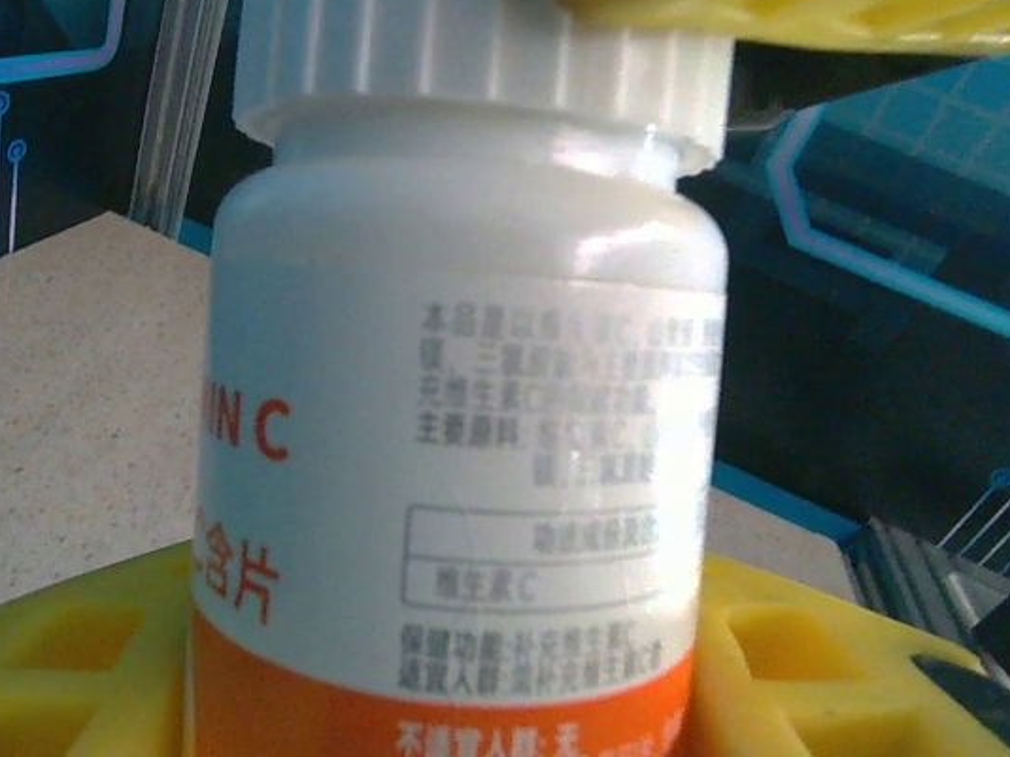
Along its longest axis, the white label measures 0.04m.
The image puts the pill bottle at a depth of 0.05m.
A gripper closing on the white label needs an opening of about 0.03m.
